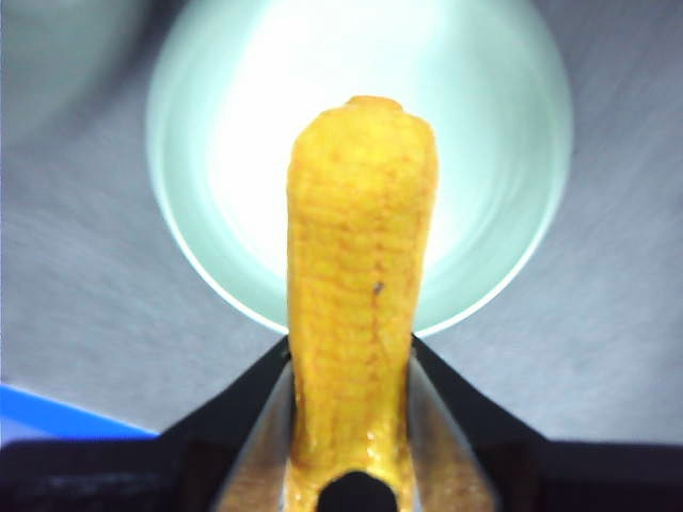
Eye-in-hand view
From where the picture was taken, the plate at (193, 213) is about 24.6 cm away.
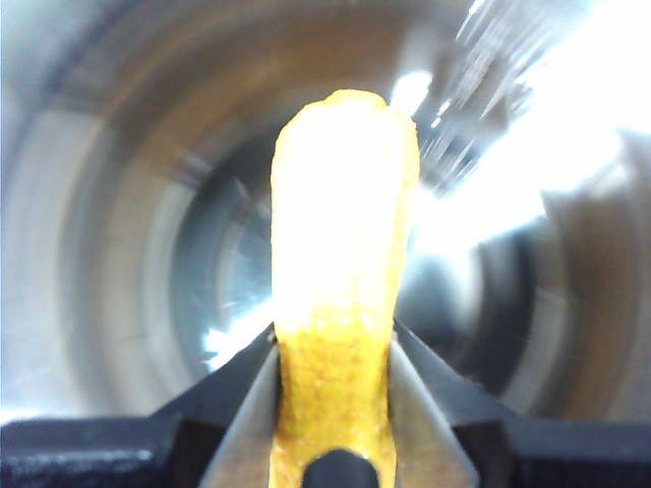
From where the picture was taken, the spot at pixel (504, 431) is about 7.5 cm away.
